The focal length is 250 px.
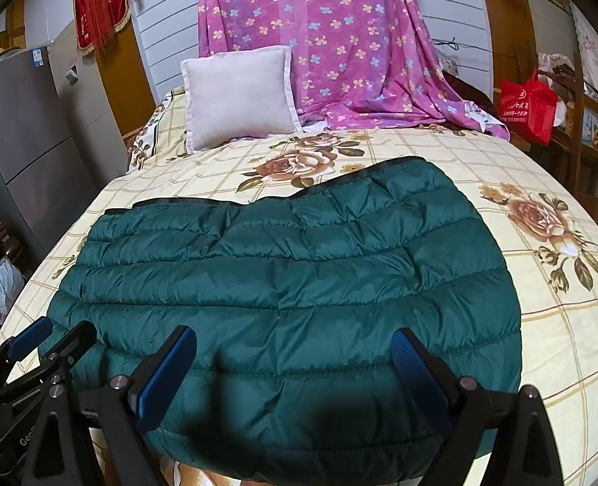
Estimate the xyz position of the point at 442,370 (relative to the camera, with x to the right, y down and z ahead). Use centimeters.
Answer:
(5.1, 4.4, 7.0)

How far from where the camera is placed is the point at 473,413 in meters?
0.046

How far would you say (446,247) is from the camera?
0.153 metres

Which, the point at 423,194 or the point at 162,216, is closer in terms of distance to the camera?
the point at 423,194

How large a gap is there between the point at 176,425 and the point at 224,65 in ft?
3.208

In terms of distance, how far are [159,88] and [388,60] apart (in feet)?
3.711

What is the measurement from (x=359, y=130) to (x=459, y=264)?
2.080 ft

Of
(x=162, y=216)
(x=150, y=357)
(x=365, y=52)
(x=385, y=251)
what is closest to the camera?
(x=150, y=357)

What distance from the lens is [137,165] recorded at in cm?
89.3

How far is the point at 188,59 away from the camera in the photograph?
71.5cm

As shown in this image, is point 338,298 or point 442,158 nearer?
point 338,298

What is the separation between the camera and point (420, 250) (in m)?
0.162

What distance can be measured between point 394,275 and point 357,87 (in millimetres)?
972

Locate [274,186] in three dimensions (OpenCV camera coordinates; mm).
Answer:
(-45, -105, 463)

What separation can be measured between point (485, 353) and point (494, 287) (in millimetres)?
45

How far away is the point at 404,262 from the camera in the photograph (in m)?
0.165

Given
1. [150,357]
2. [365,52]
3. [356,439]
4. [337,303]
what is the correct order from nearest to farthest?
[150,357], [356,439], [337,303], [365,52]

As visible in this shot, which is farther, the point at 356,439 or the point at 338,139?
the point at 338,139

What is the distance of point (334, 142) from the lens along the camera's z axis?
1.997 ft

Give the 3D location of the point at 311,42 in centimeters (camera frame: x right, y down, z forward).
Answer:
(5.3, -78.1, 75.4)

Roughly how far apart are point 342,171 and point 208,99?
0.603 meters

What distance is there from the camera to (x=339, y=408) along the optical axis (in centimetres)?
10.5

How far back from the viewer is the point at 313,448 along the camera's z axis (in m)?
0.097
